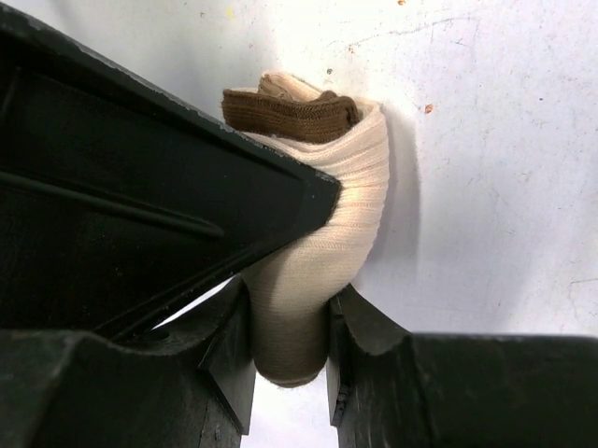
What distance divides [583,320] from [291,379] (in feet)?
0.303

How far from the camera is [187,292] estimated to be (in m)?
0.084

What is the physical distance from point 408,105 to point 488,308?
74mm

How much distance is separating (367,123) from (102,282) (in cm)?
7.5

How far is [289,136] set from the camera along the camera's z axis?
10.4cm

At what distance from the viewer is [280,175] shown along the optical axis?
0.298ft

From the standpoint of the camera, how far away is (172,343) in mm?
68

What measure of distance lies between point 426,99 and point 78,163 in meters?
0.085

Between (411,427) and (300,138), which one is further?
(300,138)

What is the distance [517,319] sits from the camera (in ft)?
0.400

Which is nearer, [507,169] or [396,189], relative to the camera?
[507,169]

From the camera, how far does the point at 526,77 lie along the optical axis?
0.284ft

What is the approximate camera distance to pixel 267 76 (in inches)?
4.52

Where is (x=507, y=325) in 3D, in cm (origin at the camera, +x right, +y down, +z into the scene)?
(6.9, 3.5, 12.5)

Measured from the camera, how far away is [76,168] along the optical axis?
0.212 ft

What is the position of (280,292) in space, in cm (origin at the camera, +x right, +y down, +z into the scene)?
(-0.7, 2.1, 10.7)

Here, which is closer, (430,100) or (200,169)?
(200,169)

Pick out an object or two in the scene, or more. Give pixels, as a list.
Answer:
- brown band (290, 114)
